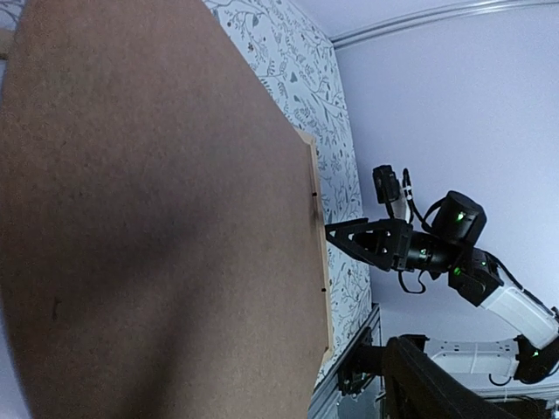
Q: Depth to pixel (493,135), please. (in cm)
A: ~56.5 cm
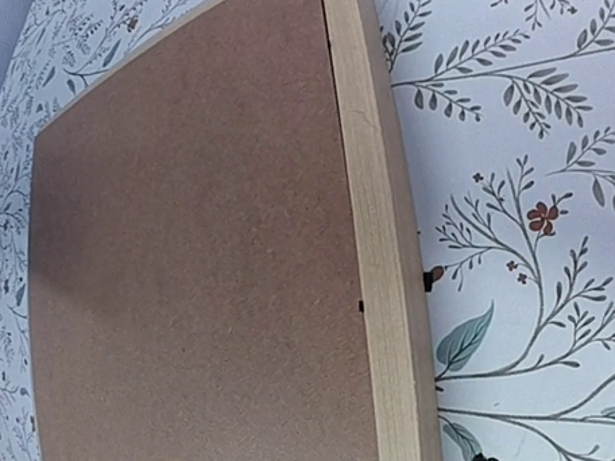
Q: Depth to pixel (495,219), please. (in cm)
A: ~17.8 cm
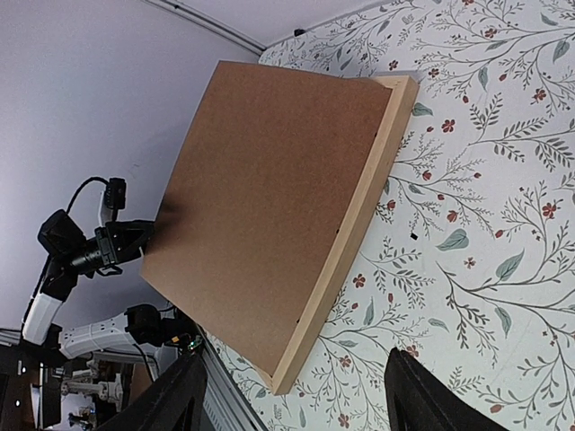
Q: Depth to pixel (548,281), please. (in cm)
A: ~18.0 cm
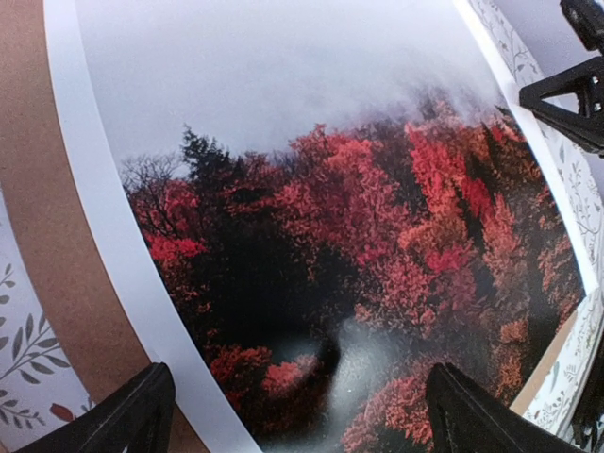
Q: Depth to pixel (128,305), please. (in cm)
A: ~9.7 cm
